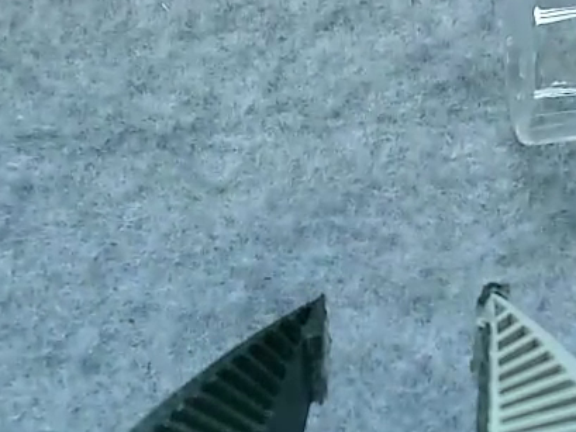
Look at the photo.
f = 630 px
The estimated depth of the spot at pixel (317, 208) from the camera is 0.19 meters.
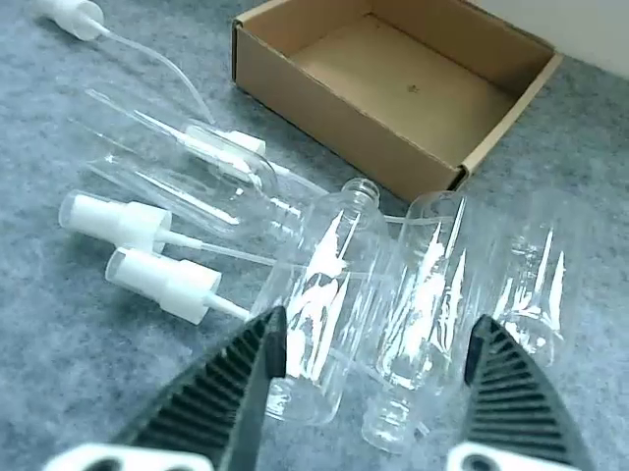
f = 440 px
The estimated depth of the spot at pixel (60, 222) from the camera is 0.20 meters.
